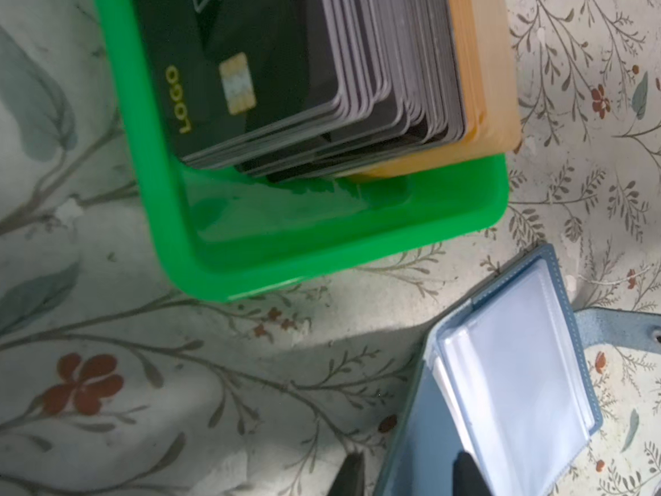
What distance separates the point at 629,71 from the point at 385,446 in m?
0.251

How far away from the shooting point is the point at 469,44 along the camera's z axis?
9.7cm

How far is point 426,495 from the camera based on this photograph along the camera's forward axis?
0.340 ft

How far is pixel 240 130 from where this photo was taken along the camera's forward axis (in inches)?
3.82

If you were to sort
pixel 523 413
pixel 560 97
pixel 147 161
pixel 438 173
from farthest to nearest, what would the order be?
pixel 560 97, pixel 523 413, pixel 438 173, pixel 147 161

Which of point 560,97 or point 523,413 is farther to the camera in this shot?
point 560,97

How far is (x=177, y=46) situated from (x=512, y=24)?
0.148 m

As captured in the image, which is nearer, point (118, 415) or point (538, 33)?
point (118, 415)

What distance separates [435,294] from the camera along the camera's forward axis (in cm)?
15.0

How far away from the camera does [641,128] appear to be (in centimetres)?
21.6

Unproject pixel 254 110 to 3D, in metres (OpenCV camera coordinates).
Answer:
(-0.016, -0.029, 0.094)

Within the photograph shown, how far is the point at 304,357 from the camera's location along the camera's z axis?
0.424 feet

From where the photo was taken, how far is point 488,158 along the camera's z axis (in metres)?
0.112

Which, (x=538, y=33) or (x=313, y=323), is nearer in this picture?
(x=313, y=323)

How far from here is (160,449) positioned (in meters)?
0.114

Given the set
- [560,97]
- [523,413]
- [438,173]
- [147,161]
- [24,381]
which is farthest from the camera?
[560,97]

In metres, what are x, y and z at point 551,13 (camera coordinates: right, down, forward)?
(0.114, -0.113, 0.181)

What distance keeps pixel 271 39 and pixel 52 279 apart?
0.074 meters

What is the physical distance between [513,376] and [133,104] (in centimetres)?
16.0

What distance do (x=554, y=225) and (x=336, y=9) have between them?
0.511ft

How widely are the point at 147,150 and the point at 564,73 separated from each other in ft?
0.662

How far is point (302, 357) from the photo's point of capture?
129mm

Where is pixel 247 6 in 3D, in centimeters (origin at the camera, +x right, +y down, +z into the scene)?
(-1.7, -4.9, 9.0)
